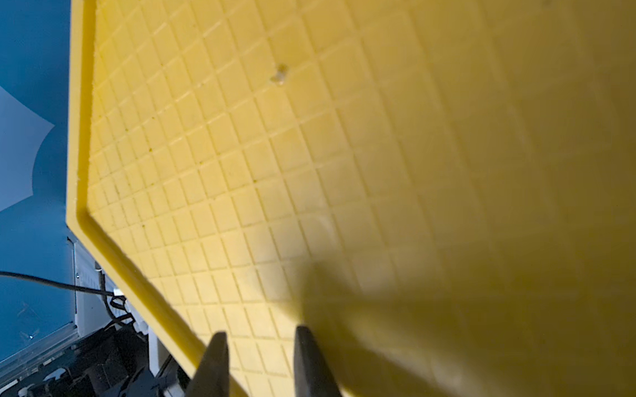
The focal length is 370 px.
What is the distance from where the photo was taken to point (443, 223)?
7.4cm

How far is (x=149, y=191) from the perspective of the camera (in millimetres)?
124

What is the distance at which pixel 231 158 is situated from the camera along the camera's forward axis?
9.6 cm

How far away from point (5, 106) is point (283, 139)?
64.0cm

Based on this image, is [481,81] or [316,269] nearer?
[481,81]

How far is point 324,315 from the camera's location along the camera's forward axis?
10.0 cm

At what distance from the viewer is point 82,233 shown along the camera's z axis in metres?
0.15

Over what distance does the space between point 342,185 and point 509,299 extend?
3.4cm

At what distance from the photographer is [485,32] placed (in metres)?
0.06

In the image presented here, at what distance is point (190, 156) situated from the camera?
4.12 inches

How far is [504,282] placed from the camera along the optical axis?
0.07 metres

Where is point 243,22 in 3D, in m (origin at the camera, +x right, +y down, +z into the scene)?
(-0.017, -0.037, 0.079)

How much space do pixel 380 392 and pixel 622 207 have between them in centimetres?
6.3

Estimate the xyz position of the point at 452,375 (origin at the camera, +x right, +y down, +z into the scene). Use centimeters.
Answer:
(2.6, 3.3, 8.7)

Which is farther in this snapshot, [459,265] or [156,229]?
[156,229]

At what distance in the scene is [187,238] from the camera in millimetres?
121

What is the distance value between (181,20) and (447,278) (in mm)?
83

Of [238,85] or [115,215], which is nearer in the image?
[238,85]

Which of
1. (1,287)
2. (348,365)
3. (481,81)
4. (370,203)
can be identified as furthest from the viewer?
(1,287)

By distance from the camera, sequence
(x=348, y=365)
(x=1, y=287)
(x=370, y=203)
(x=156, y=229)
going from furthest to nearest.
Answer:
(x=1, y=287), (x=156, y=229), (x=348, y=365), (x=370, y=203)

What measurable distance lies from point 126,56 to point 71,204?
0.08m

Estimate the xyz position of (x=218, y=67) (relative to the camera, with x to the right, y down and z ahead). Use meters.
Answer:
(-0.025, -0.030, 0.087)
